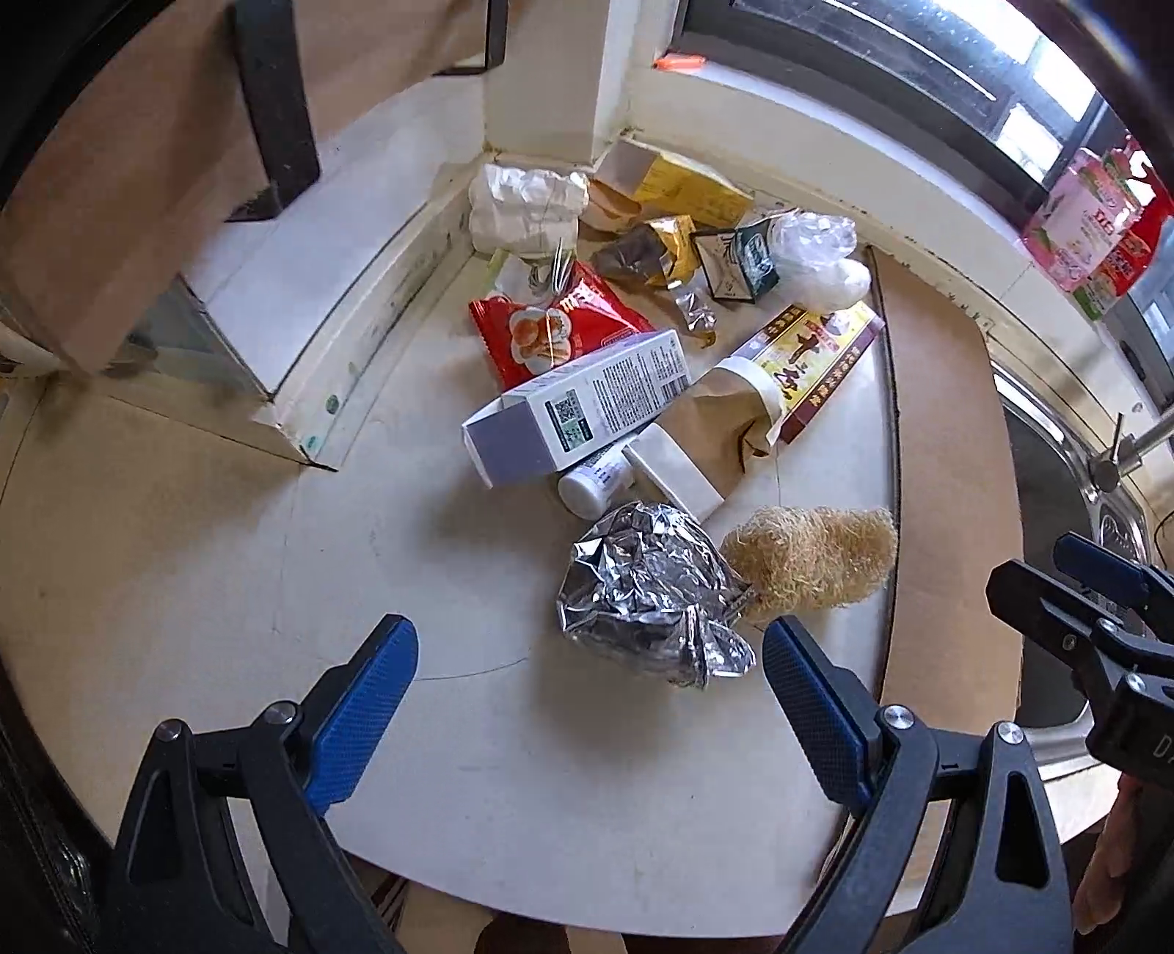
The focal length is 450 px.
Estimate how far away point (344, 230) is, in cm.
18.6
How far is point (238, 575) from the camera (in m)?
0.19
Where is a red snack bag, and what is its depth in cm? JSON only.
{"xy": [527, 339], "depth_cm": 22.0}
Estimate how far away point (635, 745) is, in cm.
18.1
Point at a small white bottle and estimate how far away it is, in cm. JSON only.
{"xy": [588, 488], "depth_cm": 19.4}
